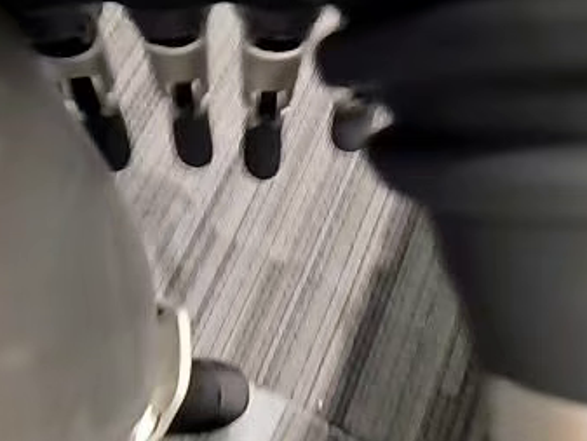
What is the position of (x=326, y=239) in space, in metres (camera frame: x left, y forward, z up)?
(-0.032, 0.553, -0.020)

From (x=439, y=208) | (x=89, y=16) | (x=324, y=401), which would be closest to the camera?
(x=439, y=208)

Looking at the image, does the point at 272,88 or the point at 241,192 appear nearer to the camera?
the point at 272,88

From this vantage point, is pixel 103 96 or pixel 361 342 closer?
pixel 103 96

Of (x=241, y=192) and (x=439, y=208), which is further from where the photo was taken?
(x=241, y=192)

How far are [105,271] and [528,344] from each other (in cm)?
10.5

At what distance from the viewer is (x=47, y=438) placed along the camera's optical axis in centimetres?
13.2

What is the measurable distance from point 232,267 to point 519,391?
0.455 meters

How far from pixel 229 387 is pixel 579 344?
426 millimetres

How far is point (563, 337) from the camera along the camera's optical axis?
0.071 m

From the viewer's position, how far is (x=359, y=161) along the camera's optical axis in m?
0.582

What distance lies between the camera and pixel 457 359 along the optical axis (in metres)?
0.544

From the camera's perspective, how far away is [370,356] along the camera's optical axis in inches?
20.89

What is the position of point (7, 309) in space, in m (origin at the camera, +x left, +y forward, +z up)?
(0.060, 0.105, -0.019)

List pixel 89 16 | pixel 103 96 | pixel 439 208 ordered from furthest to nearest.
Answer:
pixel 103 96
pixel 89 16
pixel 439 208

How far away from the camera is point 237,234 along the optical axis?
535 millimetres

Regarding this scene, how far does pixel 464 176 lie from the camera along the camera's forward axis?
0.214 feet

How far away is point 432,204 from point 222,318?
1.514ft

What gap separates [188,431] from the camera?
1.491 ft

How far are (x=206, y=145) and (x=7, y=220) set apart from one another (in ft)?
0.318

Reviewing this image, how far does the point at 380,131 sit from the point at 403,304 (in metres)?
0.492

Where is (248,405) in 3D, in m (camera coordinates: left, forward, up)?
(0.044, 0.498, -0.173)

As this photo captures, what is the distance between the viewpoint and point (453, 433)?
1.726 ft
